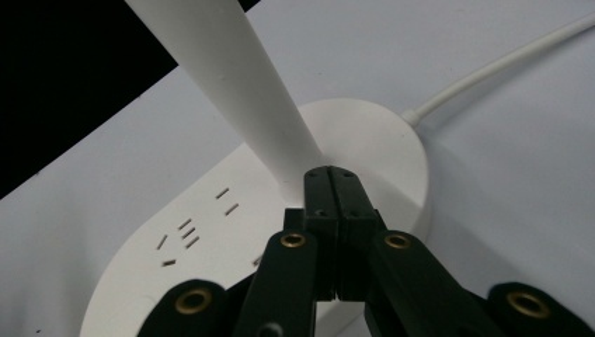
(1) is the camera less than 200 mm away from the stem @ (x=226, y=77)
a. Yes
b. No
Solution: a.
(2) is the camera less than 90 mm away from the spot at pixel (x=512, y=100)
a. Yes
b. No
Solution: b.
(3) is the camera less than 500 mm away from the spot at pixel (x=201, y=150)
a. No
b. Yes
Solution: b.
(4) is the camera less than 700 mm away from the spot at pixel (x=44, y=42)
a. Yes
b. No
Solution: a.
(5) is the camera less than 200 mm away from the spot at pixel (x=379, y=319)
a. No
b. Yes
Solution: b.
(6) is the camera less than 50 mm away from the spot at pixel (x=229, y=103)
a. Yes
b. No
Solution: b.
